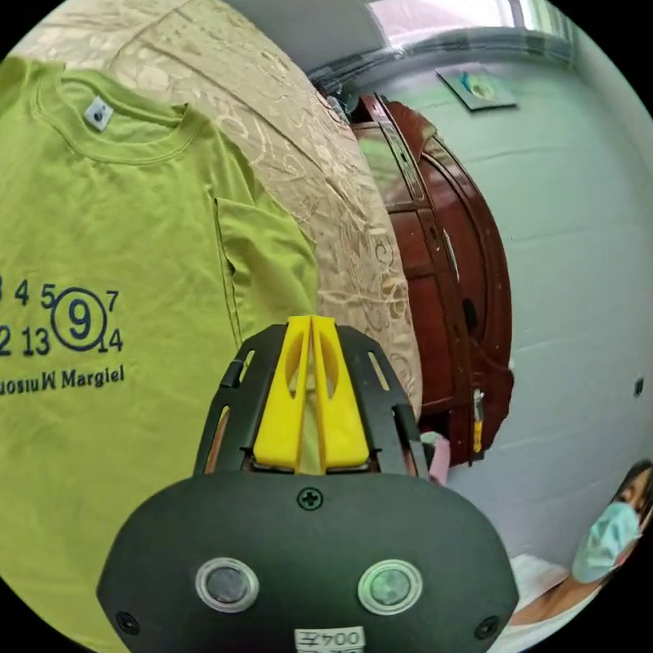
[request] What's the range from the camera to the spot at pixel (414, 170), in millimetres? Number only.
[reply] 1321
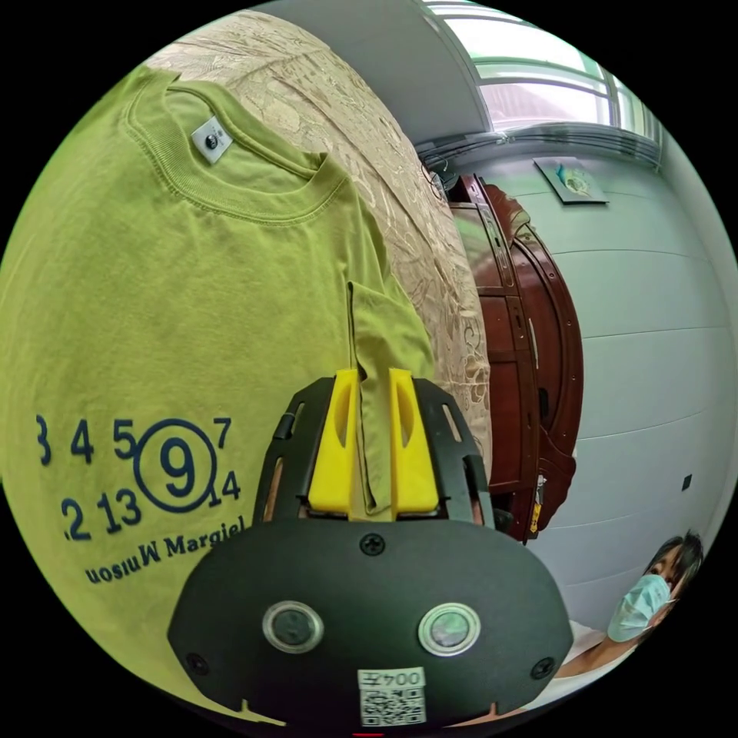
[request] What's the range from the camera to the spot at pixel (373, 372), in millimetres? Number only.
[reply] 292
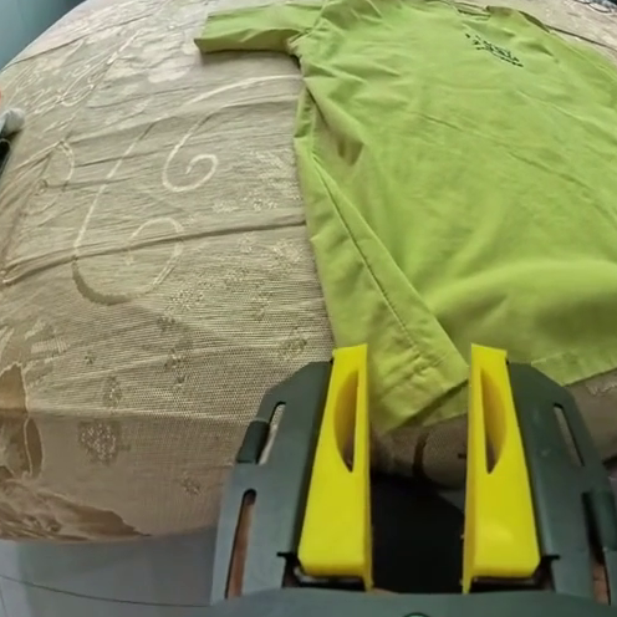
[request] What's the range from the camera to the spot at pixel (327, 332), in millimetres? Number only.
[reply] 275
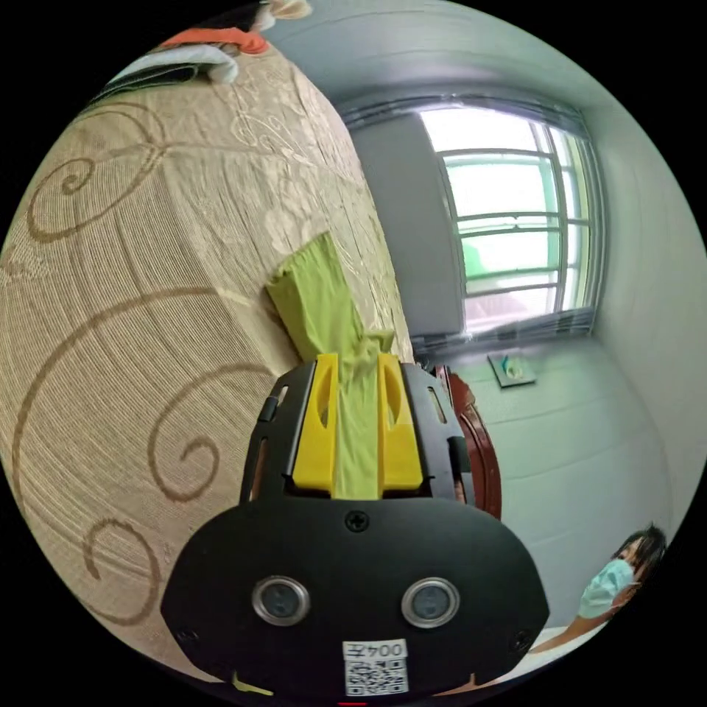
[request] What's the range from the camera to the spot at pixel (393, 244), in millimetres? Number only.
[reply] 2497
